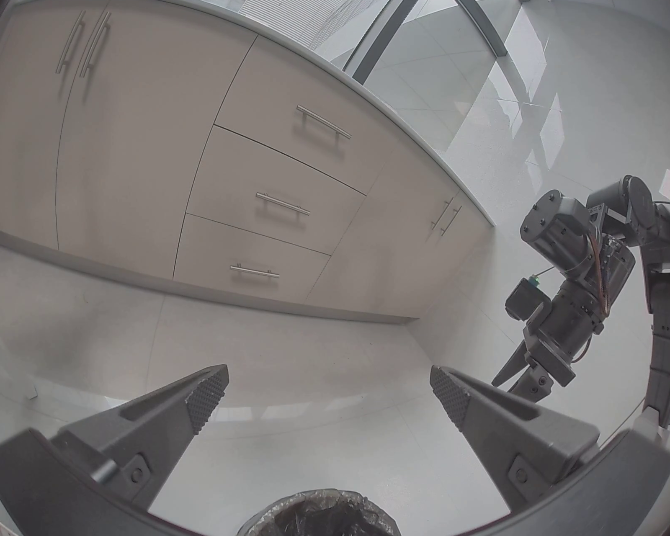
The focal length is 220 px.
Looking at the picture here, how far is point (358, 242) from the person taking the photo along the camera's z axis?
72.2cm

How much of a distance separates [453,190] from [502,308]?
0.624 m

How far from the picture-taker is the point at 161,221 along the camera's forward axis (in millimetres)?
438

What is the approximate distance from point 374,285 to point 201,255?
0.652 metres

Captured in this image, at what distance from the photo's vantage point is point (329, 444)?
19.68 inches

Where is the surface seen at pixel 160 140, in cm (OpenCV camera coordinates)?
(-37.7, -27.6, 33.9)

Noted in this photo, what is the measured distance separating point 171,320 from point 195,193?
39.7 cm

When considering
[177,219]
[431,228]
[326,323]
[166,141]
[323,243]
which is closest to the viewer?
[166,141]

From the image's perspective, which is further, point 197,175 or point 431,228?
point 431,228

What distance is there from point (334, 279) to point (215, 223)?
0.446m

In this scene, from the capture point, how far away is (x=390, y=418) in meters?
0.667

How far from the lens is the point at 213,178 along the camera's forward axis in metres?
0.439

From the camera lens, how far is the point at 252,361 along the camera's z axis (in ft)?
1.993

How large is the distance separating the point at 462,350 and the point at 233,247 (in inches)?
45.49

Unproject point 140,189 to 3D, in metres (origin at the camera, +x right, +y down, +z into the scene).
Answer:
(-0.454, -0.183, 0.374)

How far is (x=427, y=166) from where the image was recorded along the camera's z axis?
0.642 meters

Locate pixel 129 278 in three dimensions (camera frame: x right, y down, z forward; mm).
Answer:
(-658, 37, 520)

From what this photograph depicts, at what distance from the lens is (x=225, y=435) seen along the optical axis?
0.391 metres

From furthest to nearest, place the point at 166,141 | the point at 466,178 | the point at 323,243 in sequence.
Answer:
the point at 466,178 → the point at 323,243 → the point at 166,141

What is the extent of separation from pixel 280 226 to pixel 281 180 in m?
0.130

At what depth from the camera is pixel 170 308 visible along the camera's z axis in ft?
1.899

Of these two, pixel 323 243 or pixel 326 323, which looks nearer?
pixel 323 243

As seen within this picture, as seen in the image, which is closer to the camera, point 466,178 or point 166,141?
point 166,141
